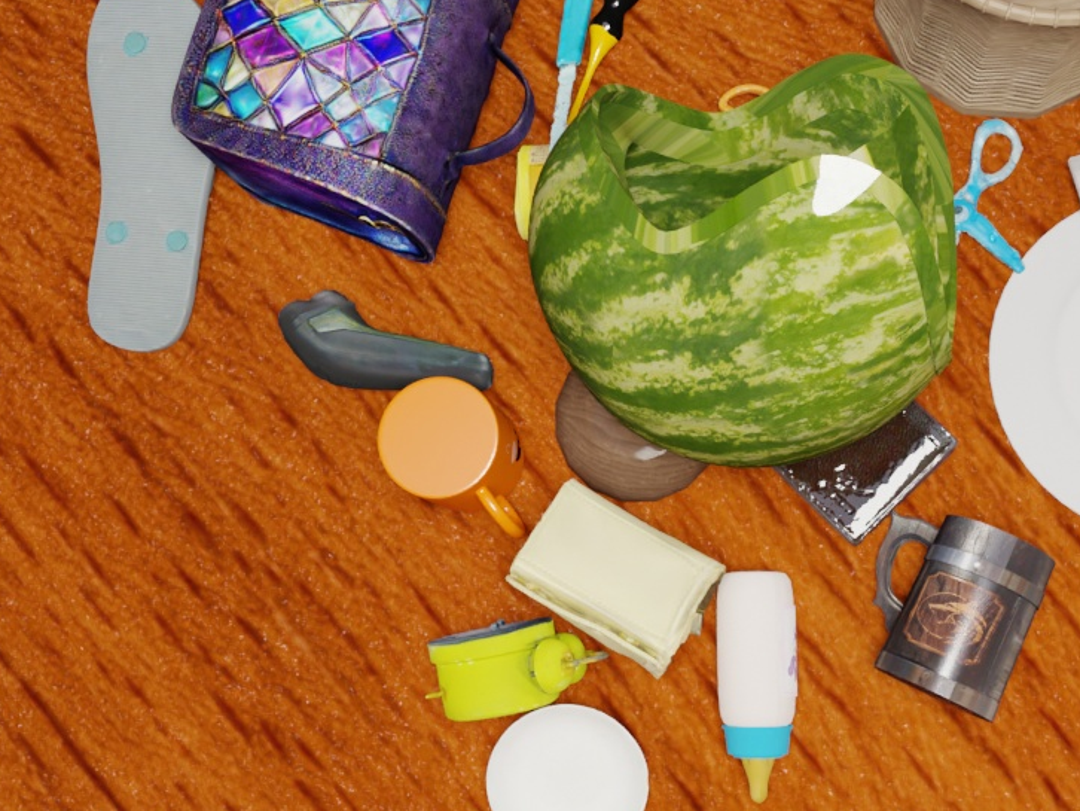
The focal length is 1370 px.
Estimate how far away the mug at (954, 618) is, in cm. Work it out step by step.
Endpoints: (982, 522), (915, 685)
Real size ≈ 11.3 cm
Apparent size = √((982 − 915)² + (685 − 522)²) = 176 px
Distance = focal length × real size ÷ apparent size = 1370 × 11.3 ÷ 176 = 88.0 cm
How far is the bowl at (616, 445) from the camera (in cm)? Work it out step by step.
Endpoints: (560, 390), (692, 482)
Real size ≈ 11.0 cm
Apparent size = √((692 − 560)² + (482 − 390)²) = 161 px
Distance = focal length × real size ÷ apparent size = 1370 × 11.0 ÷ 161 = 93.6 cm
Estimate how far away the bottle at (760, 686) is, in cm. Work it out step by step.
Endpoints: (755, 571), (760, 803)
Real size ≈ 15.0 cm
Apparent size = √((760 − 755)² + (803 − 571)²) = 232 px
Distance = focal length × real size ÷ apparent size = 1370 × 15.0 ÷ 232 = 88.6 cm
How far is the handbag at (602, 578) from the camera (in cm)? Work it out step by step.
Endpoints: (531, 531), (700, 632)
Real size ≈ 12.5 cm
Apparent size = √((700 − 531)² + (632 − 531)²) = 197 px
Distance = focal length × real size ÷ apparent size = 1370 × 12.5 ÷ 197 = 86.9 cm
